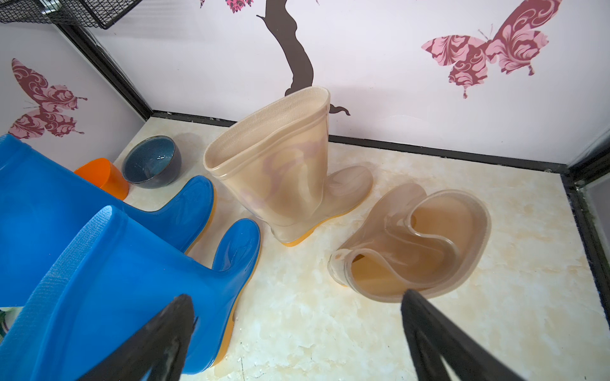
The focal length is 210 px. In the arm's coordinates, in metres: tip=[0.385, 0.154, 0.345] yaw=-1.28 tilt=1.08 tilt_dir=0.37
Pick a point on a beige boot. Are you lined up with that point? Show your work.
Beige boot: at (267, 157)
Going straight down, the gripper lands at: (326, 333)
Offset right in the picture ≈ -0.049 m
Offset up in the picture ≈ 0.154 m
Picture right, in the arm's axes = (cos(yaw), sin(yaw)) = (cos(-1.28), sin(-1.28)) = (0.287, -0.958)
Picture up, in the arm's axes = (-sin(yaw), cos(yaw)) = (0.958, 0.287)
Move = offset right · picture right + offset up · picture up = -0.049 · (0.287, -0.958) + 0.154 · (0.958, 0.287) = (0.133, 0.091) m
Target = tip + move = (0.385, 0.154) + (0.133, 0.091) = (0.518, 0.245) m
Length of the move = √(0.133² + 0.091²) = 0.161 m
Lined up (within 0.02 m)? 0.161 ≥ 0.02, so no
